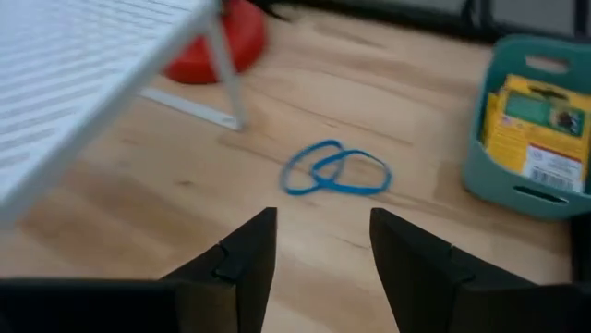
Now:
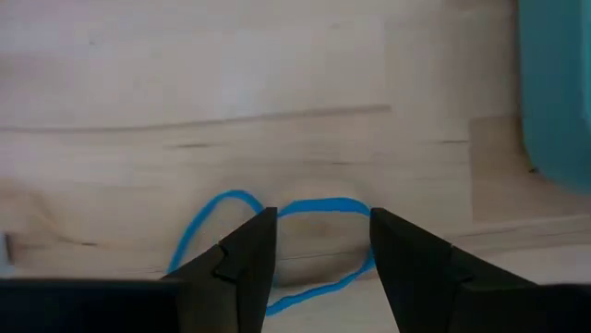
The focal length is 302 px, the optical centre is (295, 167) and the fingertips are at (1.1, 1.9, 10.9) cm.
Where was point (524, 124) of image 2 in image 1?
[463, 165]
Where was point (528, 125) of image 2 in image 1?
[465, 168]
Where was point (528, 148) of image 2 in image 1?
[465, 179]
